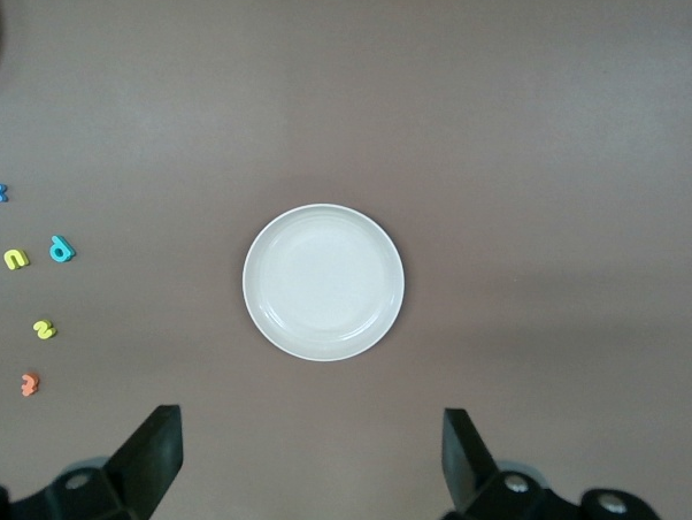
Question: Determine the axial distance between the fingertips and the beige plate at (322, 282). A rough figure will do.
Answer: About 16 in.

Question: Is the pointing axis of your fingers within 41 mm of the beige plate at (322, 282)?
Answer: yes

